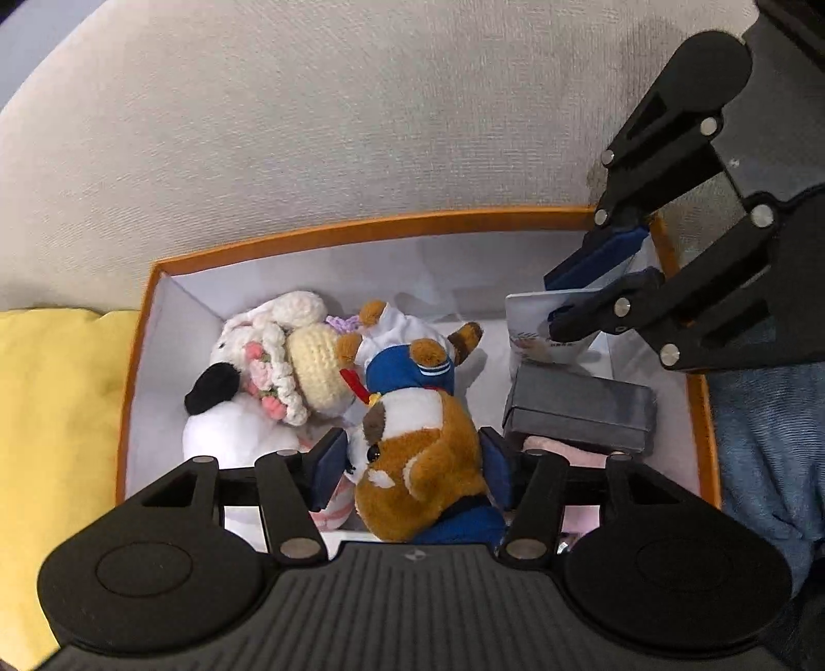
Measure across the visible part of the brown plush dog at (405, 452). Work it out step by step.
True size ≈ 4.6 cm
Opposite edges: (375, 402), (442, 511)
Size in the image = √((442 - 375)² + (511 - 402)²) = 128 px
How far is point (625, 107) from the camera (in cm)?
13.2
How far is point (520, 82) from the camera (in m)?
0.133
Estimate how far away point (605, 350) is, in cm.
22.4
